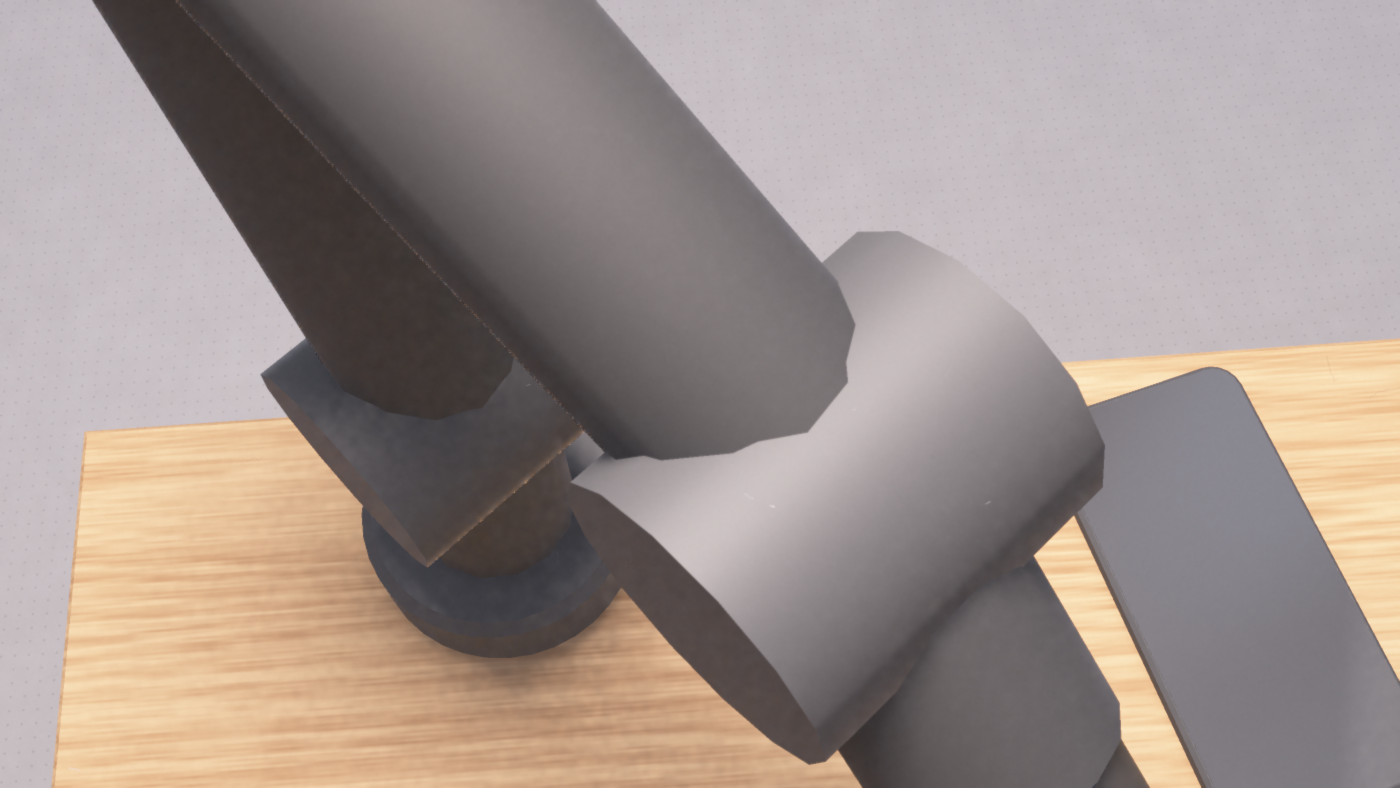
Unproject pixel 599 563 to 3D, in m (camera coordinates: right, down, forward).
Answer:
(-0.034, 0.057, 0.544)

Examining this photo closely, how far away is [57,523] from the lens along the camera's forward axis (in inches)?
54.93

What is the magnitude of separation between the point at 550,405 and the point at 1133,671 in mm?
243

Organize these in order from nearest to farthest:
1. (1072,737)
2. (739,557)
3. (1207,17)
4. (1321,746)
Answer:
(739,557)
(1072,737)
(1321,746)
(1207,17)

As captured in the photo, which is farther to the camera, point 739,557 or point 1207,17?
point 1207,17

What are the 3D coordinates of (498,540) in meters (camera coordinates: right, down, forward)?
(-0.064, 0.046, 0.510)

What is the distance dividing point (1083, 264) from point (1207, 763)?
0.99m

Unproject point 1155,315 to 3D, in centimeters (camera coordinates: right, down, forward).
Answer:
(41.1, -7.1, 145.6)

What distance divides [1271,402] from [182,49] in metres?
0.43

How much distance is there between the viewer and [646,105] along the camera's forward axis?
0.911ft

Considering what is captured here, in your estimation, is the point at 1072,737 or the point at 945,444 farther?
the point at 1072,737

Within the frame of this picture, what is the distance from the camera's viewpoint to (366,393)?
419mm

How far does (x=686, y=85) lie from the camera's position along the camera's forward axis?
156.6 centimetres

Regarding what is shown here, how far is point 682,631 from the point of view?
0.32 m

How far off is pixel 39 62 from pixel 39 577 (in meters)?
0.54

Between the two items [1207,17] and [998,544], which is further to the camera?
[1207,17]

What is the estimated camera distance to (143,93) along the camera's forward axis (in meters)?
1.57

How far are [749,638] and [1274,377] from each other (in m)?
0.39

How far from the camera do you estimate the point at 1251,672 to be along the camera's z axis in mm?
551

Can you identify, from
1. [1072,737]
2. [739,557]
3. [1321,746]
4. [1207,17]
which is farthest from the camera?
[1207,17]

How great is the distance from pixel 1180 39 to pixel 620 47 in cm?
141.3

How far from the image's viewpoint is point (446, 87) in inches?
10.31

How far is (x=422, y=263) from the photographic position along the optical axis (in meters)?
0.38
